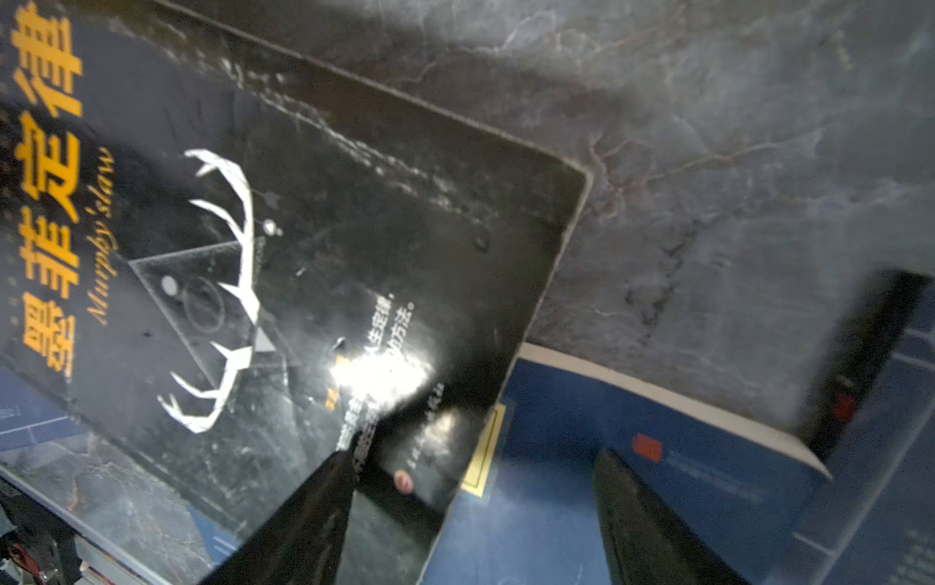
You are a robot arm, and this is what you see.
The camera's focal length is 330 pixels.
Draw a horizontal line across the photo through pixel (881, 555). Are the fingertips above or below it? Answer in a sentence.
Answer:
The fingertips appear above pixel (881, 555) in the photo.
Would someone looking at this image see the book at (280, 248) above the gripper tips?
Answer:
Yes.
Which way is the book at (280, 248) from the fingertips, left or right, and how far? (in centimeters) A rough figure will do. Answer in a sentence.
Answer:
The left/right gap between the gripper fingers and the book at (280, 248) measures 5 cm left.
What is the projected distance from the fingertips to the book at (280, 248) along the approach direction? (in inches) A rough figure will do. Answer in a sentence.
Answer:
Along the tool axis, the book at (280, 248) sits beyond the tool tip by 1 in.
